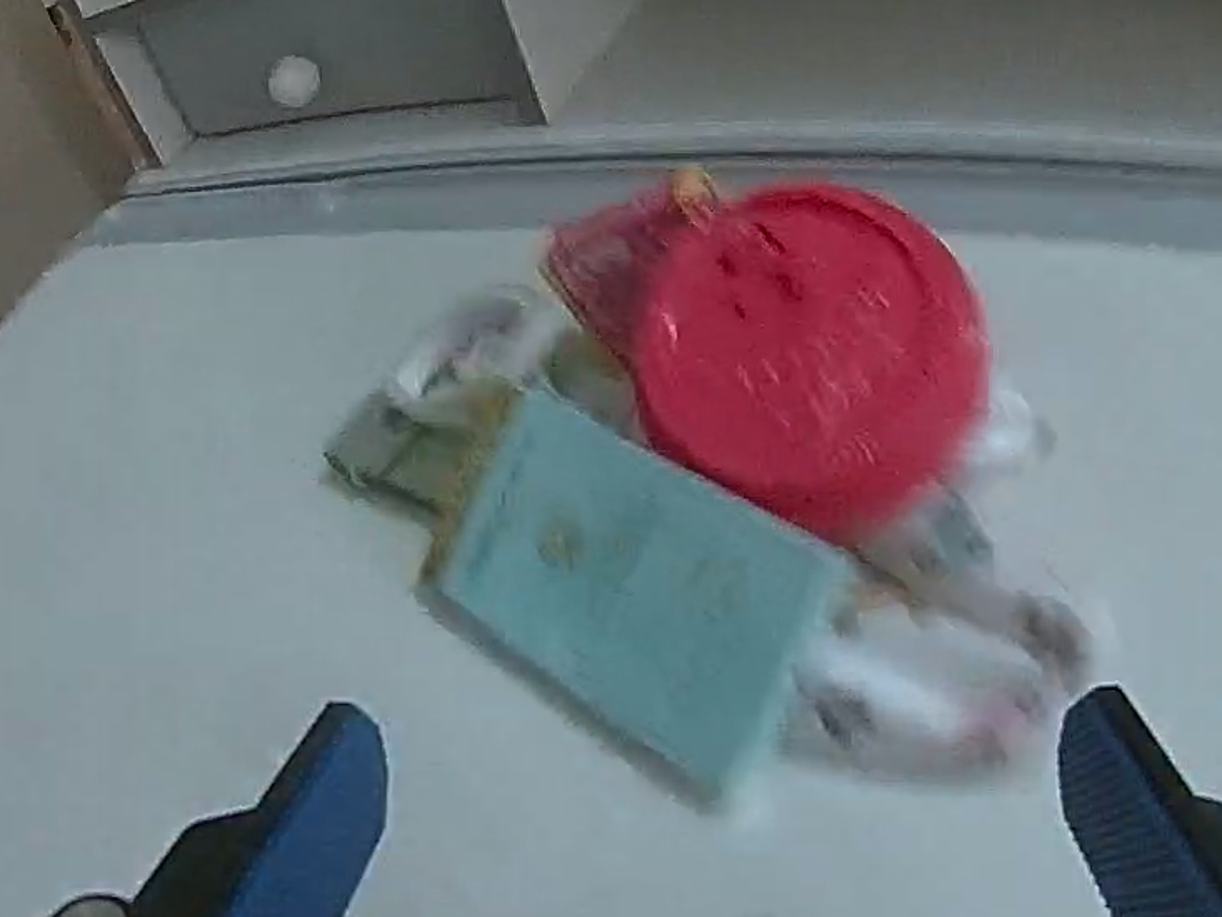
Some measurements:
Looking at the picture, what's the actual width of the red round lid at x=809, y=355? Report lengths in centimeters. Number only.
7.9
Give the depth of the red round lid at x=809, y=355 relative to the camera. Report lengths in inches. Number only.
8.6
